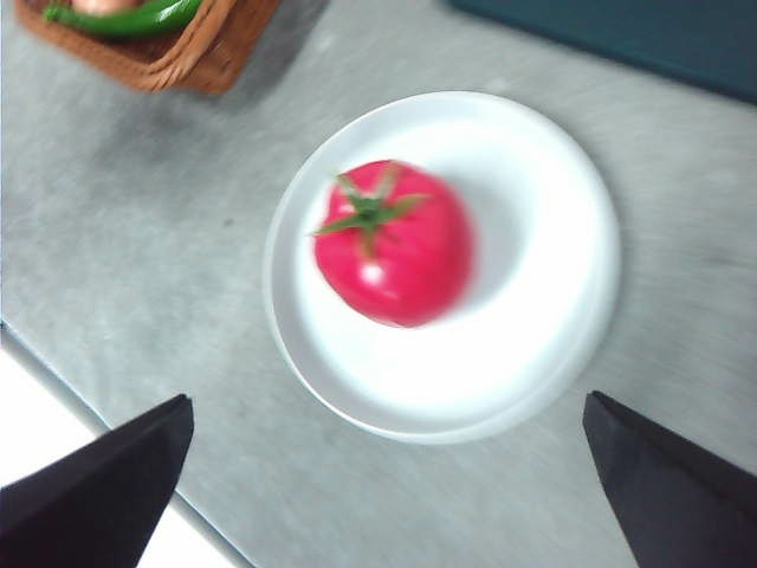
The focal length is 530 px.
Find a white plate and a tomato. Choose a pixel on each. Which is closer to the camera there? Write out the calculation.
White plate: at (461, 378), depth: about 26.8 cm
Tomato: at (395, 236), depth: about 23.2 cm
Comparison: 23.2 < 26.8
Closer: tomato
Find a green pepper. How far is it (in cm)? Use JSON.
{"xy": [124, 26], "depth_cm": 36.8}
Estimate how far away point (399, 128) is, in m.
0.308
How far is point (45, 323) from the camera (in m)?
0.382
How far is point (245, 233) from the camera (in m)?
0.341
